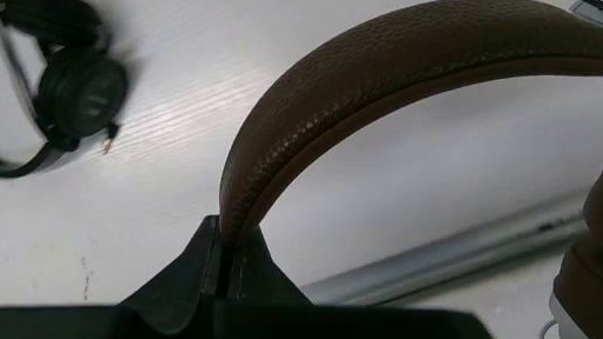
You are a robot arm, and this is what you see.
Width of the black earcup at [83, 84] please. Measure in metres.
approx. 0.063 m
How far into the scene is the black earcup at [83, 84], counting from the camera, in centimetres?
approx. 32.5 cm
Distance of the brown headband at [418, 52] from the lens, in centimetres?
approx. 9.5 cm
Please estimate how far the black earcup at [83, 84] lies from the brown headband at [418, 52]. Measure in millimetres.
approx. 280 mm
